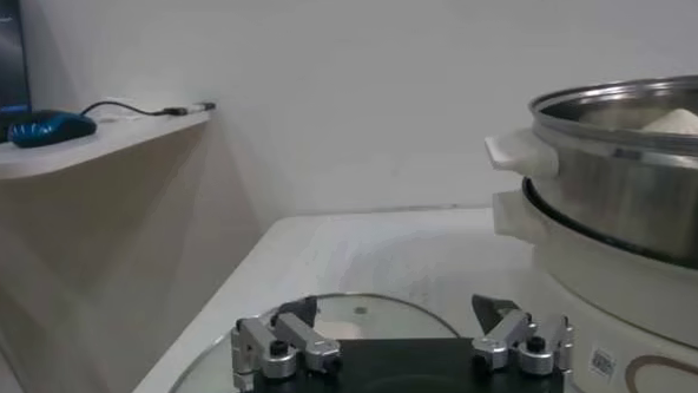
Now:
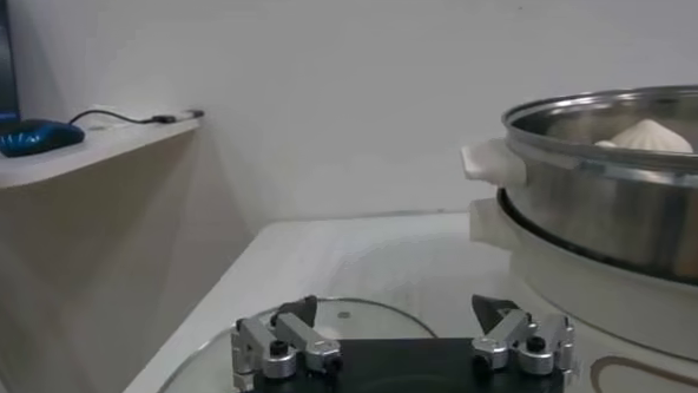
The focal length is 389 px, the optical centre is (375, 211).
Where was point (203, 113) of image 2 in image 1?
[214, 106]
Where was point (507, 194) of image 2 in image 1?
[533, 185]
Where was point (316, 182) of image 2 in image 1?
[328, 176]
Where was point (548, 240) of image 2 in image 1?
[581, 232]
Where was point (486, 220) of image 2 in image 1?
[511, 212]
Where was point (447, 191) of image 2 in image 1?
[462, 185]
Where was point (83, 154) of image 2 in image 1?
[93, 145]
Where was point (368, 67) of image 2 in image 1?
[382, 58]
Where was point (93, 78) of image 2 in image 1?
[104, 70]
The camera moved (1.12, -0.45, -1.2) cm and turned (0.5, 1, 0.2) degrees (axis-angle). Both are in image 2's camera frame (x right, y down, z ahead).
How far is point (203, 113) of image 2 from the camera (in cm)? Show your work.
Match in image 1: (214, 106)
Lens distortion: small
Without the rotation = (214, 106) rotated by (-0.5, -1, -0.2) degrees = (206, 109)
Shift in y = 109 - 113 = -4 px, too small to triangulate
Estimated depth ≈ 68.7 cm
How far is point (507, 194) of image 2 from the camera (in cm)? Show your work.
Match in image 1: (533, 185)
Lens distortion: small
Without the rotation = (533, 185) rotated by (-0.5, -1, -0.2) degrees = (525, 188)
Shift in x = 525 - 507 = 18 px
Pixels from centre = 525 - 375 = 150 px
Depth = (focal length * move right - pixels from centre * move ahead) / shift = (389 * 1.12 - 150 * (-1.2)) / 18 = (435.68 - (-180)) / 18 = 615.68 / 18 = 34.2 cm
